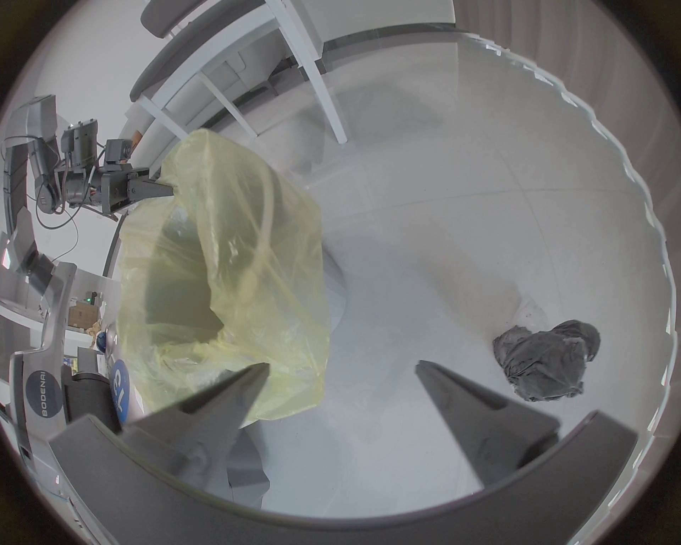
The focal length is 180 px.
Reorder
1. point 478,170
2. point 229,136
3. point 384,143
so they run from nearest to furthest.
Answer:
point 478,170, point 384,143, point 229,136

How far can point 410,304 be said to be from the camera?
0.947 feet

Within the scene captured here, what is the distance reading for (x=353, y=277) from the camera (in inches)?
13.21

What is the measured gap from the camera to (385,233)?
337 mm

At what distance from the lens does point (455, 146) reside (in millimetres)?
334

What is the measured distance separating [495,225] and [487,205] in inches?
1.79

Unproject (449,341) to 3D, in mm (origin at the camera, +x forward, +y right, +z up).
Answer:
(250, 170, -107)

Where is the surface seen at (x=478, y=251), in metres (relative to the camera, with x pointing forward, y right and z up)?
(0.268, 0.236, 0.036)

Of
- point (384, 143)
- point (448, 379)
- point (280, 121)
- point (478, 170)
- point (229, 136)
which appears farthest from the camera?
point (229, 136)

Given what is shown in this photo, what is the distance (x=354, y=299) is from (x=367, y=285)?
1.33 inches

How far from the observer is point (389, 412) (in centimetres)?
24.5

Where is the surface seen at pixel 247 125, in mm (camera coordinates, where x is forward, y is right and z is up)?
(604, -398, 630)

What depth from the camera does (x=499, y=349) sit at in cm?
19.8

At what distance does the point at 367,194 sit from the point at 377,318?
0.840 ft

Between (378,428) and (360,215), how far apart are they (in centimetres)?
39.0

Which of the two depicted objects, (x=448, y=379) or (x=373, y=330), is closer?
(x=448, y=379)

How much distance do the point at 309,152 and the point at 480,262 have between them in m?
0.527

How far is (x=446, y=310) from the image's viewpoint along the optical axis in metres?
0.266

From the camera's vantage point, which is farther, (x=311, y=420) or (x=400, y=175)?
(x=400, y=175)

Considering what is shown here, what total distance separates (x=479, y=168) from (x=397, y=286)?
316mm

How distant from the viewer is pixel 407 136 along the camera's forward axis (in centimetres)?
38.6

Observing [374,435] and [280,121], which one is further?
[280,121]

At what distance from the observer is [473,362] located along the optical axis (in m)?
0.227
